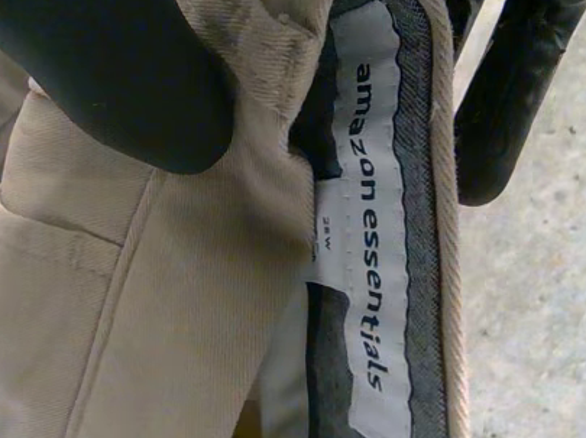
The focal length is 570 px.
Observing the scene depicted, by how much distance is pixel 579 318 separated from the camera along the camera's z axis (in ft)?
2.14

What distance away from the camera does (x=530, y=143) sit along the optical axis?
686 mm

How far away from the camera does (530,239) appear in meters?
0.68

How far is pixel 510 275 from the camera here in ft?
2.25

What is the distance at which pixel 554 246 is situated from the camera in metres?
0.67

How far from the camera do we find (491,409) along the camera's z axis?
0.69m

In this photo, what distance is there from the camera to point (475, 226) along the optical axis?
27.87 inches

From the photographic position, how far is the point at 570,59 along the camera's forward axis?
0.67 metres

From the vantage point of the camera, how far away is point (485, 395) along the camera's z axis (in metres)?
0.69
